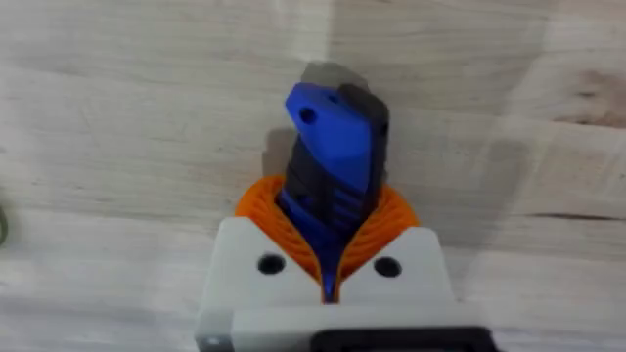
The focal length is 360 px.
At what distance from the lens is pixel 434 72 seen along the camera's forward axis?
0.16 m

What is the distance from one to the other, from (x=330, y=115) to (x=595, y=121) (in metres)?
0.13

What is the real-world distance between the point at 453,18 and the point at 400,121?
51mm

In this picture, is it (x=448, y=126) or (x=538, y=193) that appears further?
(x=538, y=193)

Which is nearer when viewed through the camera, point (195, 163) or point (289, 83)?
point (289, 83)

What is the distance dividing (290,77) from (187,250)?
0.14m

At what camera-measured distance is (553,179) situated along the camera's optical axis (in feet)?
0.64

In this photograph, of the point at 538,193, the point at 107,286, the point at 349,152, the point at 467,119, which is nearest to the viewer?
the point at 349,152

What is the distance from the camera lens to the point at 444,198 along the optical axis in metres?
0.20

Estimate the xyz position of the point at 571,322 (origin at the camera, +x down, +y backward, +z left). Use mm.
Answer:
(114, -268, -191)

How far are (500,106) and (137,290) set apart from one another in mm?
263

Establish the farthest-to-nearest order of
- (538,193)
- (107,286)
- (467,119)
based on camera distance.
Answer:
(107,286) → (538,193) → (467,119)

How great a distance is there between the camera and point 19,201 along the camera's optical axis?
0.701 ft

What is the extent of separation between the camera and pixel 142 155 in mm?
193

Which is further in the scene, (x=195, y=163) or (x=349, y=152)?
(x=195, y=163)

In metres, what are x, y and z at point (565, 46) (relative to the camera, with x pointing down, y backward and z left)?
(-0.054, -0.156, -0.109)

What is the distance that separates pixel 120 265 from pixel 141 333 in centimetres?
8.3

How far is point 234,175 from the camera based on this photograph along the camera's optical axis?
0.654ft

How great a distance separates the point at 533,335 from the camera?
279 mm

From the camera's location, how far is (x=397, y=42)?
157 mm

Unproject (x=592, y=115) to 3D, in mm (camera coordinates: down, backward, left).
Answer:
(-27, -174, -134)

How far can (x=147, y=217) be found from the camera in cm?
21.8

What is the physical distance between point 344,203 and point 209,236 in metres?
0.10
